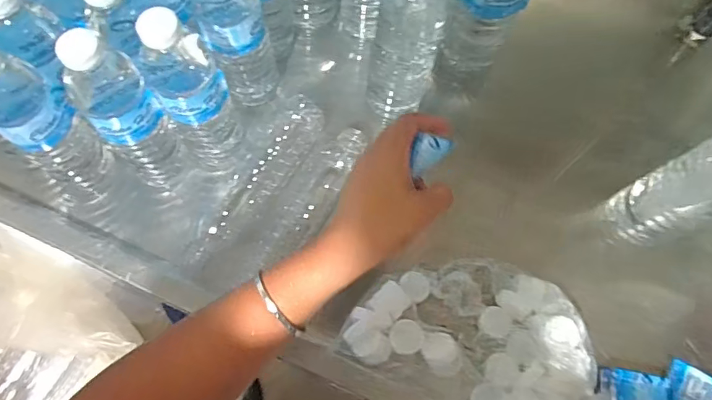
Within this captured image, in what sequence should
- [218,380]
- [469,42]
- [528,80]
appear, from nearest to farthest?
[218,380] < [469,42] < [528,80]

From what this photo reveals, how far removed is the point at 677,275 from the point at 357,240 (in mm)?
371

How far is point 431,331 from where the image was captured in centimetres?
47.0

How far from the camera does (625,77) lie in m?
0.77

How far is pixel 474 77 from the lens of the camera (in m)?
0.59

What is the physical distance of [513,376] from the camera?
45.9 cm

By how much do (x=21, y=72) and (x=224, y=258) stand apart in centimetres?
24.7

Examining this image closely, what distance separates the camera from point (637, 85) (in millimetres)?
767

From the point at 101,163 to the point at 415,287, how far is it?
1.179ft

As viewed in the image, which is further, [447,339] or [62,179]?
[62,179]

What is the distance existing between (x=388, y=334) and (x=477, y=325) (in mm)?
91

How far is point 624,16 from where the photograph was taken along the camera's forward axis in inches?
27.68

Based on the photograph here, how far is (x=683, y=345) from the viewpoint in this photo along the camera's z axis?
1.652ft

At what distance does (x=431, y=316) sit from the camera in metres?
0.50

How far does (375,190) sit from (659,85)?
606 millimetres

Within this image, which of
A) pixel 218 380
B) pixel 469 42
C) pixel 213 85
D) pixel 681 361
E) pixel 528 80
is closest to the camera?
pixel 218 380

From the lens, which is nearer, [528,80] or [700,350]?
[700,350]

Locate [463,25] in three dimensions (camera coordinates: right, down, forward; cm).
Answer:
(11.4, -18.8, 54.4)

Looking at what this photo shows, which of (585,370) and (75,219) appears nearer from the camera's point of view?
(585,370)

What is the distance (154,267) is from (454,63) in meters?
0.41

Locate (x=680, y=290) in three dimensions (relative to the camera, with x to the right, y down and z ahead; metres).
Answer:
(0.320, 0.090, 0.518)

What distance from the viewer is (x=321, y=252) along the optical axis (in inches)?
13.12

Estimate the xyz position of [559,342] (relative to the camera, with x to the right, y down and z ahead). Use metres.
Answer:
(0.180, 0.128, 0.457)
